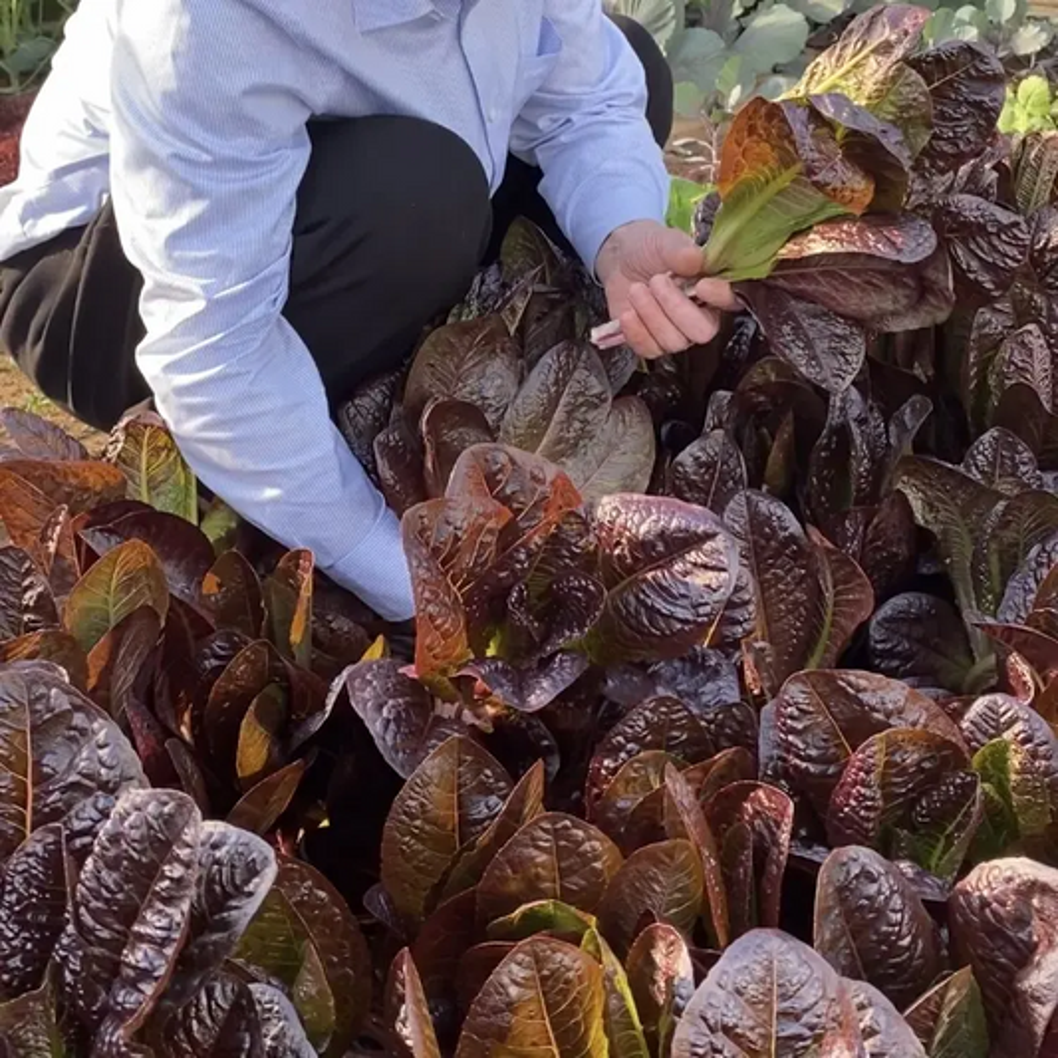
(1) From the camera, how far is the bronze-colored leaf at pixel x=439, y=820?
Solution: around 1.60 metres
